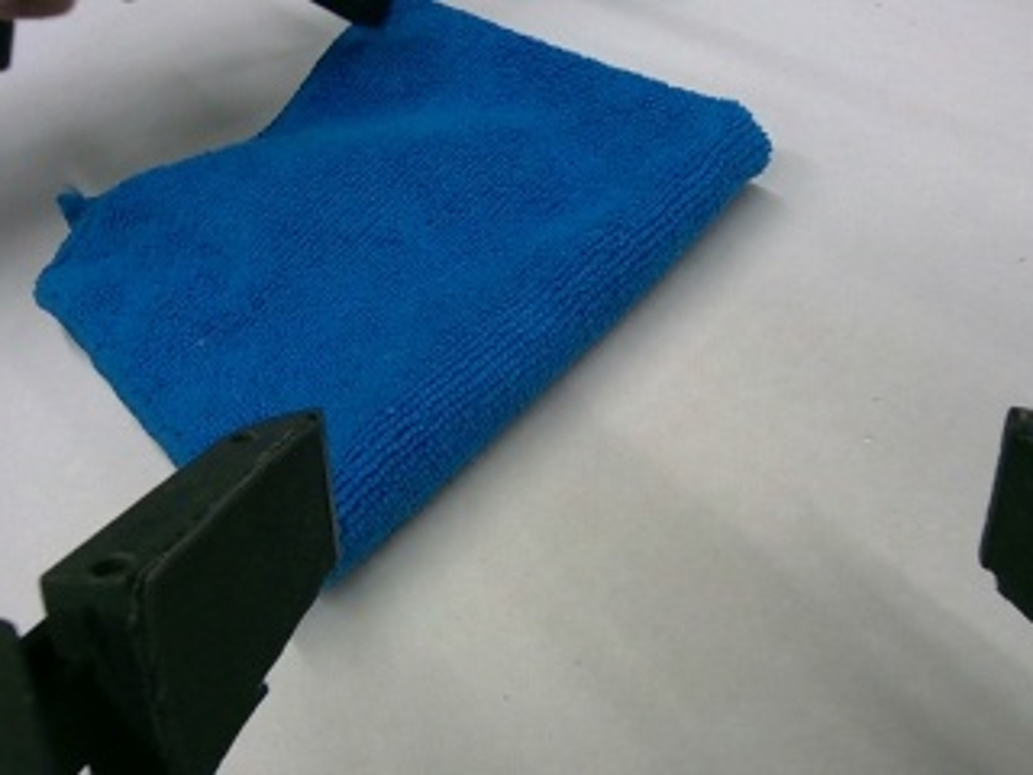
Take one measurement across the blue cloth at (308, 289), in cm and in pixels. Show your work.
Real size ~ 15.2 cm
Endpoints: (155, 434), (562, 51)
Size in the image = sqrt((562 - 155)**2 + (434 - 51)**2) = 559 px
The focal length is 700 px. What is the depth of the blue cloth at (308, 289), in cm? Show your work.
Distance from the camera = focal length * real size / size in the image = 700 * 15.2 / 559 = 19.0 cm
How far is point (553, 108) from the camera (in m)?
0.199
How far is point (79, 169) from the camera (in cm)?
26.4
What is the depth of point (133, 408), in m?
0.173
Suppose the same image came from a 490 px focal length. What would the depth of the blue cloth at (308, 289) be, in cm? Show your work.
Distance from the camera = focal length * real size / size in the image = 490 * 15.2 / 559 = 13.3 cm
